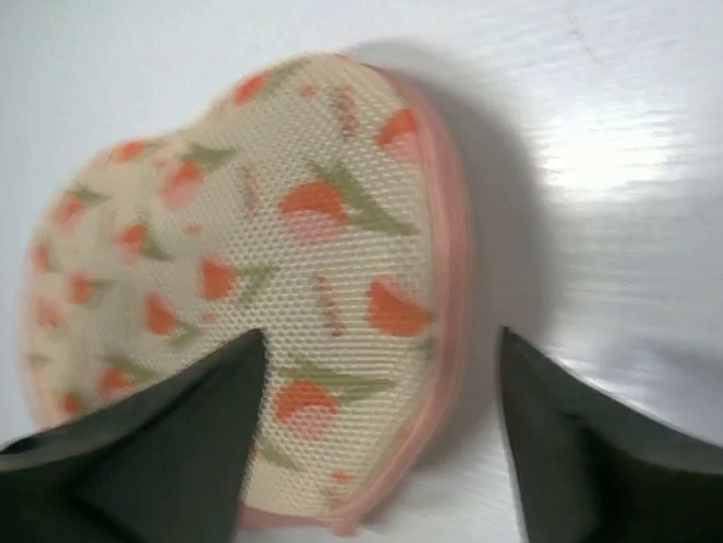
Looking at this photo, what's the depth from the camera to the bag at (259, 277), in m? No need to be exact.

Somewhere near 0.20 m.

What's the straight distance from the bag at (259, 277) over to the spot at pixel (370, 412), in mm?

Best guess: 62 mm.

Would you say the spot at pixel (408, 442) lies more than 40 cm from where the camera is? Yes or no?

No

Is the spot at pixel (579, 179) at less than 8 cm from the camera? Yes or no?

No

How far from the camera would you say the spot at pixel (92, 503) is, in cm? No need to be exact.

Looks like 7 cm.

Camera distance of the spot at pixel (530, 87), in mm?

I'd estimate 182 mm.

